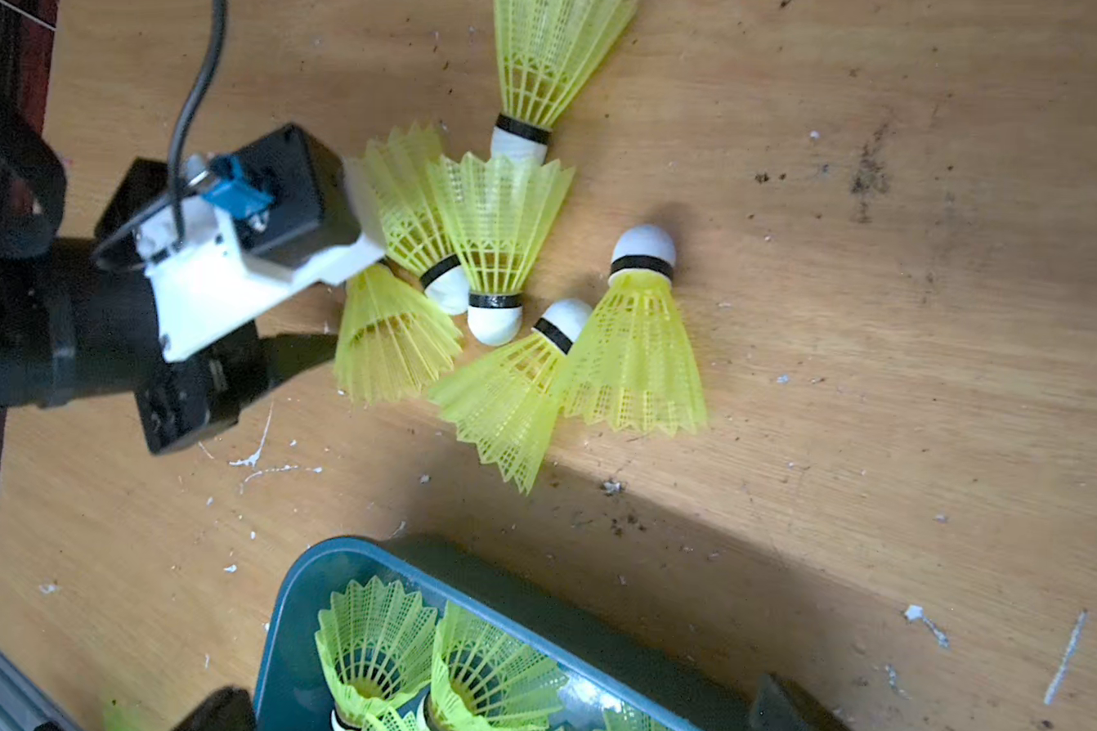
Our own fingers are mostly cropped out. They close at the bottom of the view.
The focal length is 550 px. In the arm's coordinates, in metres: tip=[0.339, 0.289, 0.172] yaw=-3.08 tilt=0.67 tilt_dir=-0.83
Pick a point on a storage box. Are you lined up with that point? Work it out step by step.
Storage box: pixel (307, 595)
Where the gripper would land if lowered straight down: (652, 542)
Error right in the picture ~ -0.151 m
Error up in the picture ~ -0.030 m
Picture right, in the arm's axes = (cos(yaw), sin(yaw)) = (cos(-3.08), sin(-3.08)) = (-0.998, -0.062)
Picture up, in the arm's axes = (-sin(yaw), cos(yaw)) = (0.062, -0.998)
Move = error right * picture right + error up * picture up = -0.151 * (-0.998, -0.062) + (-0.030) * (0.062, -0.998) = (0.149, 0.039) m
Goal = tip + move = (0.339, 0.289) + (0.149, 0.039) = (0.488, 0.328) m
Distance to move = sqrt(0.149**2 + 0.039**2) = 0.154 m
Lined up (within 0.02 m)? 0.154 >= 0.02, so no
